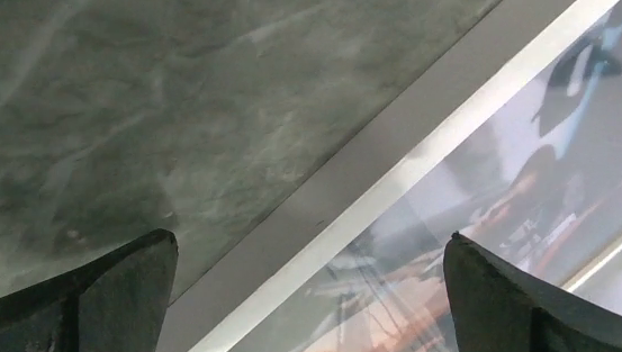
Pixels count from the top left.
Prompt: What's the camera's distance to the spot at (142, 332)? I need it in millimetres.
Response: 123 millimetres

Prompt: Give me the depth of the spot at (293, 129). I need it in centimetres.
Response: 15.6 centimetres

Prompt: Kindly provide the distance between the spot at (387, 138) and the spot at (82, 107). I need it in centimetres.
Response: 9.6 centimetres

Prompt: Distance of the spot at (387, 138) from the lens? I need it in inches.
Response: 6.6 inches

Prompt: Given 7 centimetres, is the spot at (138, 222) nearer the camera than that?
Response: no

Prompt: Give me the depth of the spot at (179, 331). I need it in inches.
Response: 7.0 inches

